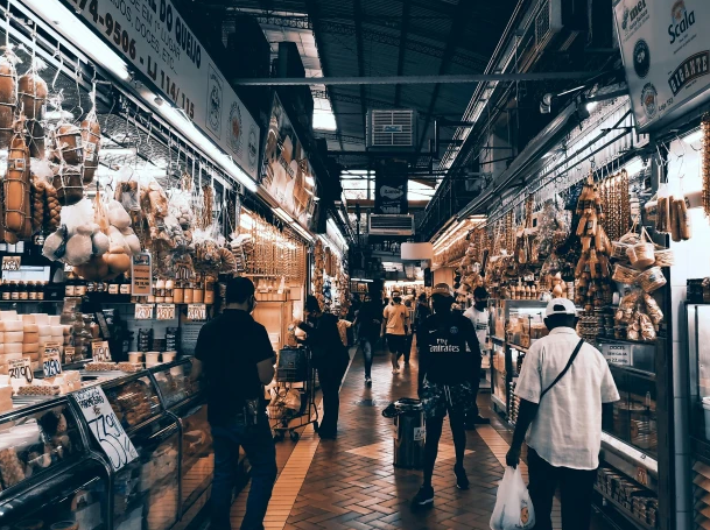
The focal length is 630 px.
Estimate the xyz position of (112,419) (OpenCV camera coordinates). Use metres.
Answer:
(-1.27, 0.81, 3.31)

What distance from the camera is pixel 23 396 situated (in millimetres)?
3274

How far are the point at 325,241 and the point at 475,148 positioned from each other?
625cm

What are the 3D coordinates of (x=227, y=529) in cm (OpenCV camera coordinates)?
(-85, 177, 421)

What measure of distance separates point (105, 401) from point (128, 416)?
1.41 feet

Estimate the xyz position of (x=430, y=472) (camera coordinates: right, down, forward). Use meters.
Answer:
(0.64, 1.74, 5.24)

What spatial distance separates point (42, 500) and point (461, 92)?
9126 millimetres

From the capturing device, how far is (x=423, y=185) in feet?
78.1

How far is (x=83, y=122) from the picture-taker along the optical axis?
320 cm

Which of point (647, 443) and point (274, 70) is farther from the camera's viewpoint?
point (274, 70)

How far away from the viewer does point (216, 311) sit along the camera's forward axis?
6944 mm

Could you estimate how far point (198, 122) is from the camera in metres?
4.28

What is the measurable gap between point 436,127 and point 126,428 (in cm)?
829

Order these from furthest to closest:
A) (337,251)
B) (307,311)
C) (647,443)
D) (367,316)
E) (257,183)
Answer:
(337,251)
(367,316)
(307,311)
(257,183)
(647,443)

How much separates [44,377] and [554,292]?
4611mm

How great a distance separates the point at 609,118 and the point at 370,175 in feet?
34.6

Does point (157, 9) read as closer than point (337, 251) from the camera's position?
Yes

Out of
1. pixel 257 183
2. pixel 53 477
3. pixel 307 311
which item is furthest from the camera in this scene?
pixel 307 311

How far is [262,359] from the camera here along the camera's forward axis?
13.8 feet

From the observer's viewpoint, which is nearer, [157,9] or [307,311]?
[157,9]

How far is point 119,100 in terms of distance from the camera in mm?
3946

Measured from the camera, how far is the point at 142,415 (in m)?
3.85

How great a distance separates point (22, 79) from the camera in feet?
8.67
